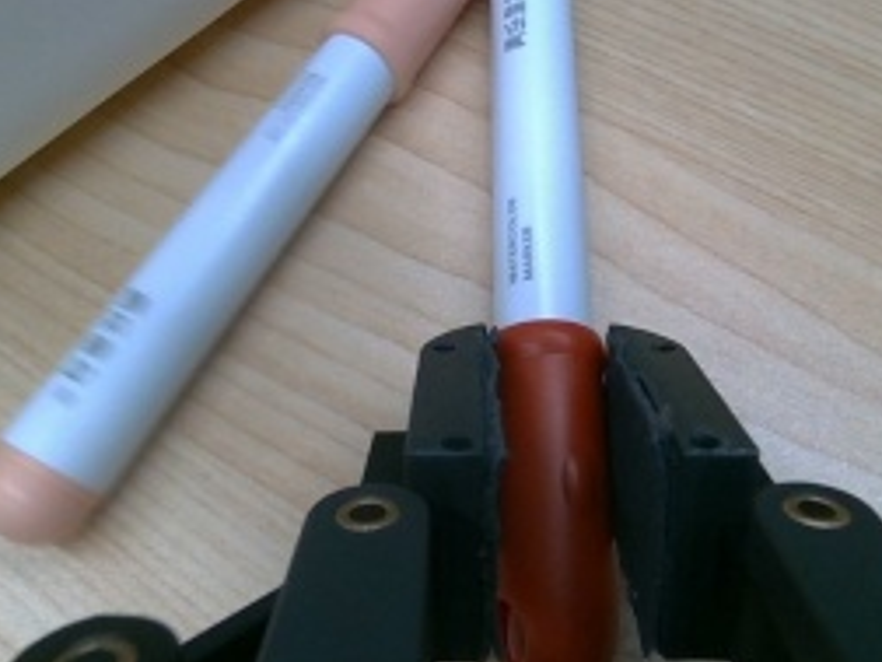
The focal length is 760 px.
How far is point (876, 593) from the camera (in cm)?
5.6
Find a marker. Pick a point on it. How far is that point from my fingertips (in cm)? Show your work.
Where the fingertips would meet: pixel (545, 380), depth ≈ 11.2 cm
Marker: pixel (82, 429), depth ≈ 10.1 cm
Forward = object depth − fingertip depth = 10.1 − 11.2 = -1.1 cm
Right of the fingertips ≈ -6.2 cm
Down from the fingertips ≈ 0.6 cm
Total distance = √(forward² + right² + down²) = √((-1.1)² + (-6.2)² + 0.6²) = 6.3 cm
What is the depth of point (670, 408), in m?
0.075
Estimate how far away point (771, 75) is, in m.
0.147
